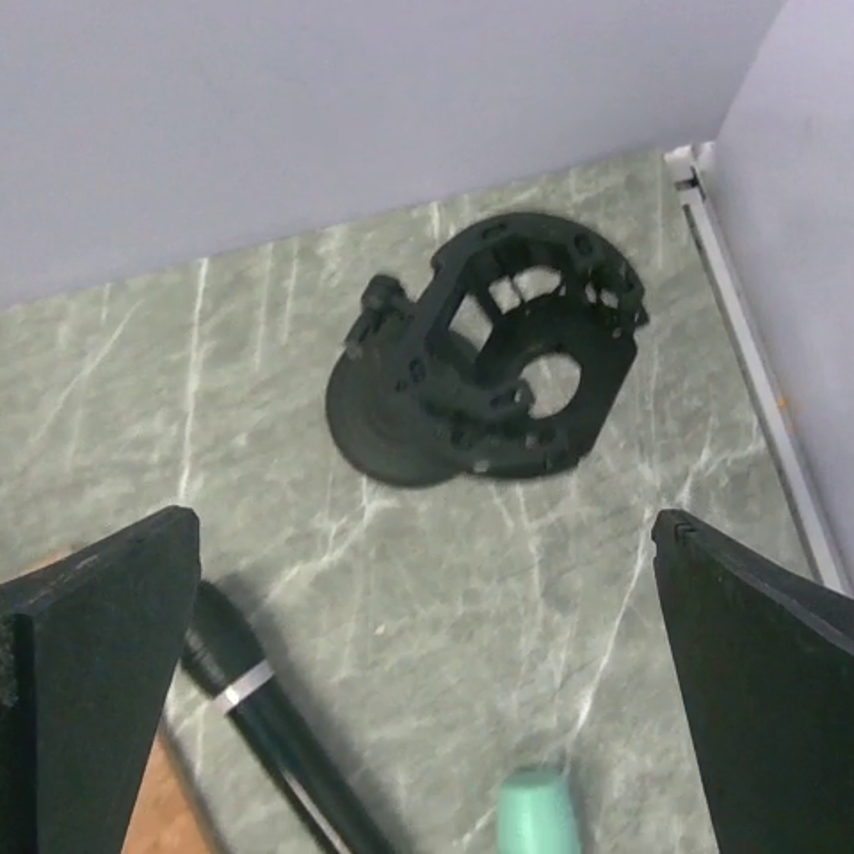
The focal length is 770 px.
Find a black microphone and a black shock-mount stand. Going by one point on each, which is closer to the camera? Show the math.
Black microphone: pixel (225, 666), depth ≈ 43.3 cm
Black shock-mount stand: pixel (429, 392), depth ≈ 29.3 cm
Compare the depths: 29.3 < 43.3
Answer: black shock-mount stand
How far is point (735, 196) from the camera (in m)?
0.537
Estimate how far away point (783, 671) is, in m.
0.088
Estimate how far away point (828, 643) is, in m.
0.080
